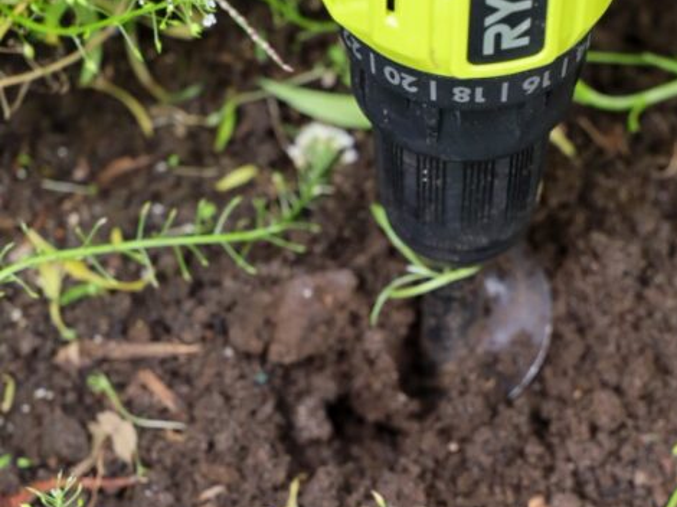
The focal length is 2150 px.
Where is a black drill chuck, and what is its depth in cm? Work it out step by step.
Position in the image: (458, 149)
Endpoints: (458, 264), (463, 81)
Size in the image = √((463 - 458)² + (264 - 81)²) = 183 px
True size ≈ 5.6 cm
Depth = focal length × true size / size in the image = 2150 × 5.6 / 183 = 65.8 cm
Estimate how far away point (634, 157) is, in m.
0.83
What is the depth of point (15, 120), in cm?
81.1
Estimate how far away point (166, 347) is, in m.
0.78
